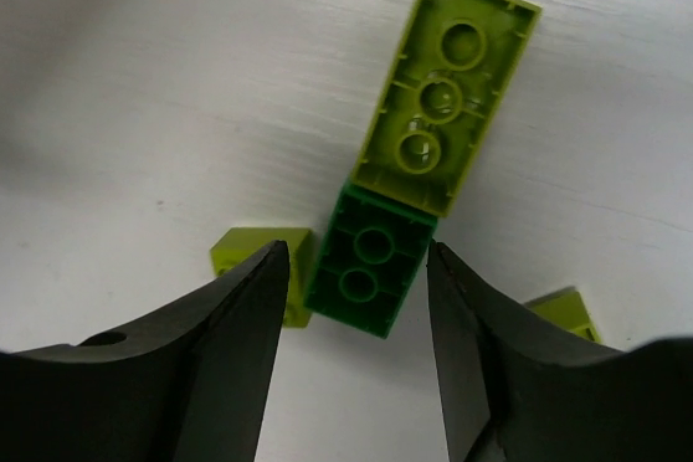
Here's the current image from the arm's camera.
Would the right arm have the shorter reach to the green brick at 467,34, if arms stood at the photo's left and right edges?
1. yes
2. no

1

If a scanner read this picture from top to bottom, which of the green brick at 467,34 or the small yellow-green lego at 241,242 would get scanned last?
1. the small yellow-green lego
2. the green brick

1

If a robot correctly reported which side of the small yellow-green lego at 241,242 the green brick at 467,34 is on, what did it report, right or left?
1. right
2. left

1

